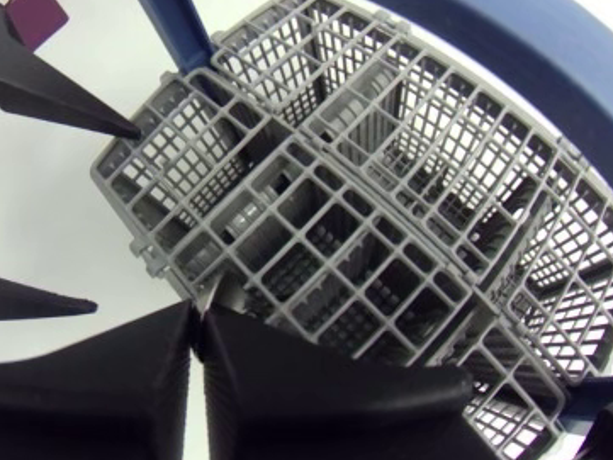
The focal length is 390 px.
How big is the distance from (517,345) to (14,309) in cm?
17.5

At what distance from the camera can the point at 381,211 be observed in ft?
0.440

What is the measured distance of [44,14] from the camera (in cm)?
39.7

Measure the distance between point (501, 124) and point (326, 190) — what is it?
3.30 inches

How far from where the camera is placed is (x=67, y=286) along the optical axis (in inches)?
10.54

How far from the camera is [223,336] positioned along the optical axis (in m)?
0.074

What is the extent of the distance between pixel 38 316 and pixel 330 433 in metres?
0.122

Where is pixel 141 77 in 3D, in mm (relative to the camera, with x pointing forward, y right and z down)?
(326, -153, -149)

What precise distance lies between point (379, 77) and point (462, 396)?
5.79 inches

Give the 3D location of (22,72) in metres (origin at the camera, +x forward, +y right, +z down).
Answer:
(0.106, -0.102, -0.060)

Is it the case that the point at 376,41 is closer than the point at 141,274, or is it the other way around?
the point at 376,41

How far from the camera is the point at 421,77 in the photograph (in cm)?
15.8

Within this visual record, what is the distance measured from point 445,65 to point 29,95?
174 mm

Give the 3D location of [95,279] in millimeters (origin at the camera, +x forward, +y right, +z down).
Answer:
(267, -161, 41)

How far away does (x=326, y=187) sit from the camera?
141 mm

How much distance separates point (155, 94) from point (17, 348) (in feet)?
0.867

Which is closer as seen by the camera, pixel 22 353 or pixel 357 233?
pixel 357 233

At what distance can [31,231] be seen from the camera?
289mm

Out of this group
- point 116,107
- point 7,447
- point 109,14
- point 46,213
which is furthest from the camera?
point 109,14

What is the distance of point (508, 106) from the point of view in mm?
142

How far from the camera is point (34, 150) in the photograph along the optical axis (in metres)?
0.318

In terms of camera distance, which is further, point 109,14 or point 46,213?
point 109,14

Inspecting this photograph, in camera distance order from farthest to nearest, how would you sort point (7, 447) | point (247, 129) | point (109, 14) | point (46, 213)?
1. point (109, 14)
2. point (46, 213)
3. point (247, 129)
4. point (7, 447)
